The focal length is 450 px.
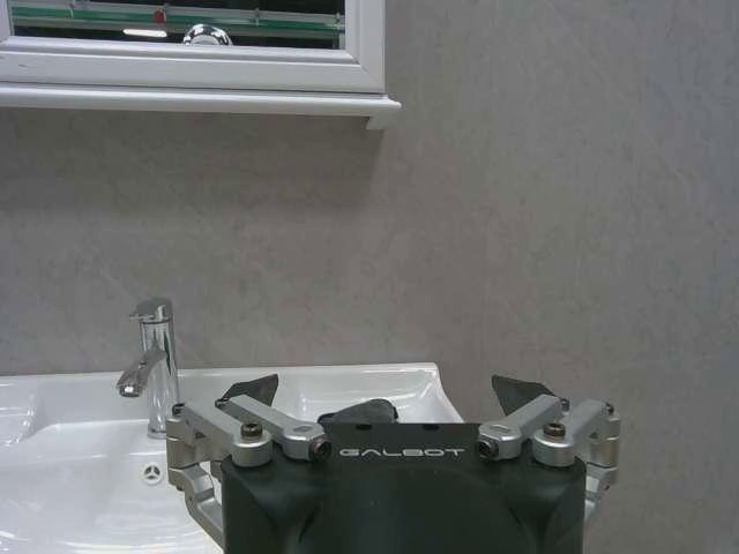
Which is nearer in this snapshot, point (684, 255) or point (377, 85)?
point (377, 85)

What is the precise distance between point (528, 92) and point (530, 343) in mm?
374

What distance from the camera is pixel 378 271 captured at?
0.661 metres

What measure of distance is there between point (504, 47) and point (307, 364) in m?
0.529

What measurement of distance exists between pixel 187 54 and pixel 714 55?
0.728 meters

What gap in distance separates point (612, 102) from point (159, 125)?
0.639 m

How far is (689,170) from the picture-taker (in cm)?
68.1

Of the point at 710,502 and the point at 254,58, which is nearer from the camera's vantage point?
the point at 254,58

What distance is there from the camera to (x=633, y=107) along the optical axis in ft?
2.146

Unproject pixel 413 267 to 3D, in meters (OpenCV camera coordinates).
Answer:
(0.074, -0.018, 0.665)

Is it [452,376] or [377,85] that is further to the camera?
[452,376]

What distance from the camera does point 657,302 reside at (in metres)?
0.717

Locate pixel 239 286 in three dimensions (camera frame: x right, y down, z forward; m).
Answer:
(-0.177, 0.011, 0.646)

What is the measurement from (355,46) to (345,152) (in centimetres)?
14.1

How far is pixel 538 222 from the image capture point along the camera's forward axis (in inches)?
26.51

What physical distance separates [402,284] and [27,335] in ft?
1.768

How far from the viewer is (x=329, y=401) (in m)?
0.641

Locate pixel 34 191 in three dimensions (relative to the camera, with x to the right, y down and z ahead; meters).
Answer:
(-0.443, -0.119, 0.601)

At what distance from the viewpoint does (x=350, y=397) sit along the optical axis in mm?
646

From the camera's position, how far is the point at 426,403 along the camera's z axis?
0.637 metres

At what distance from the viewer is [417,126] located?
63.0 centimetres
